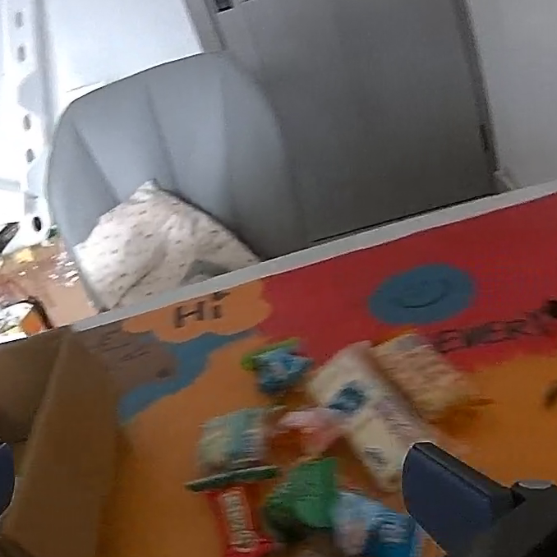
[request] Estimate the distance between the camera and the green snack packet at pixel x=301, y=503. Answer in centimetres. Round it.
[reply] 32
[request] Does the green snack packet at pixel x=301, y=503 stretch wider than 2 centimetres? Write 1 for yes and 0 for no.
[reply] 1
